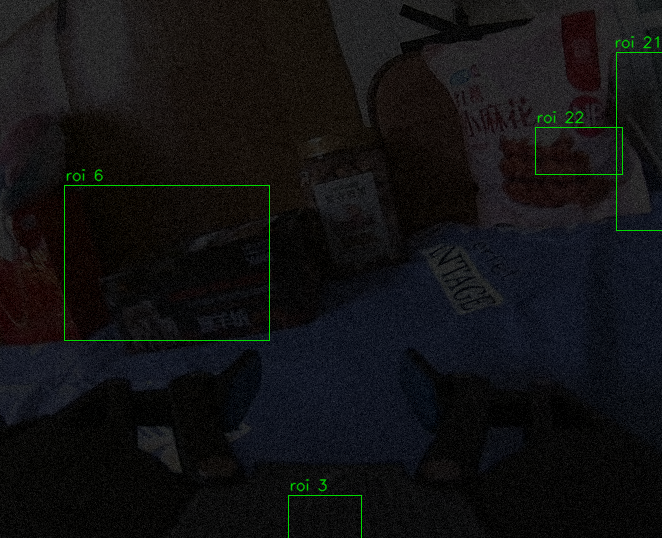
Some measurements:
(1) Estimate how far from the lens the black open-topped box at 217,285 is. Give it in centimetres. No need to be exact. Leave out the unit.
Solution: 31
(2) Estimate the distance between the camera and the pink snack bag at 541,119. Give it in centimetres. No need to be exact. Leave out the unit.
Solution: 31
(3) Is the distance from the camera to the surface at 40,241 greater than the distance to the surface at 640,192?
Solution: Yes.
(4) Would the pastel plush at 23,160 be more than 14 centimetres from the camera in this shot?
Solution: Yes.
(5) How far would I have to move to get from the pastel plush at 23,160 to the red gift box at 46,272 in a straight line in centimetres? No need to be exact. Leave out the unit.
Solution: 15
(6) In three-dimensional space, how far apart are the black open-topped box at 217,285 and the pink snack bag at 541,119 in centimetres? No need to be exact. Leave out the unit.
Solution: 34
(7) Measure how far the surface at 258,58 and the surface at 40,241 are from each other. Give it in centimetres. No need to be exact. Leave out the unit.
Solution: 37
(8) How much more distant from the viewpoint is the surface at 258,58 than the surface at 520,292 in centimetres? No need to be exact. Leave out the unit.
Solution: 18
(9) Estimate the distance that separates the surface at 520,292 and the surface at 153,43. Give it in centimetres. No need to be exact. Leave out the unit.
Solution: 52
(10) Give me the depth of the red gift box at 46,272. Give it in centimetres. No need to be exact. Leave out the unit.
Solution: 40
